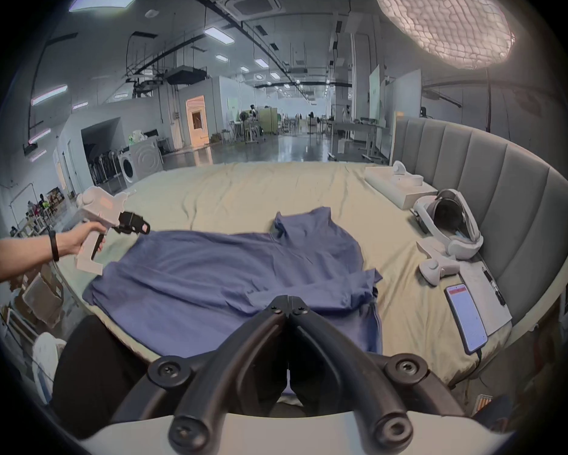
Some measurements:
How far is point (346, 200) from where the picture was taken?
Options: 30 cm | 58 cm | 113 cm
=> 58 cm
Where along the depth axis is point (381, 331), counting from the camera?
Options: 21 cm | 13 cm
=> 21 cm
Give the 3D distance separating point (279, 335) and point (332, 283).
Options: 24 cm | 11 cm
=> 24 cm
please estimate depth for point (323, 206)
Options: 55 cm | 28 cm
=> 55 cm
